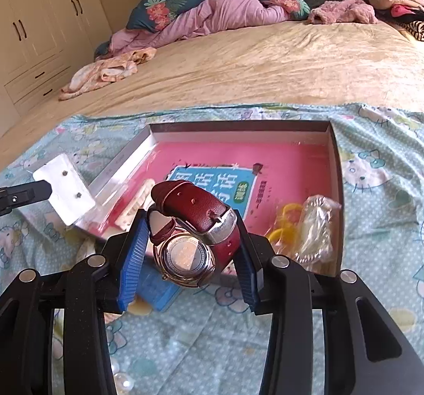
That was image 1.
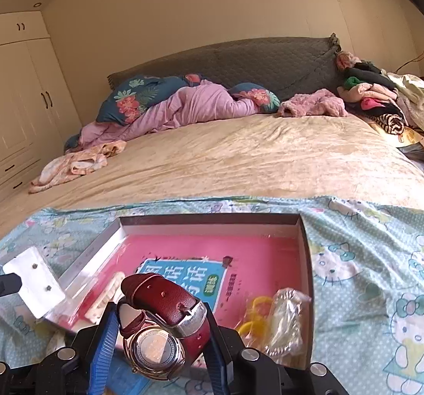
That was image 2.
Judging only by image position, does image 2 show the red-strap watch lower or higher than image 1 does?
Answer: lower
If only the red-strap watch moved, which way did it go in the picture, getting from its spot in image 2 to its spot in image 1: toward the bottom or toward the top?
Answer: toward the top
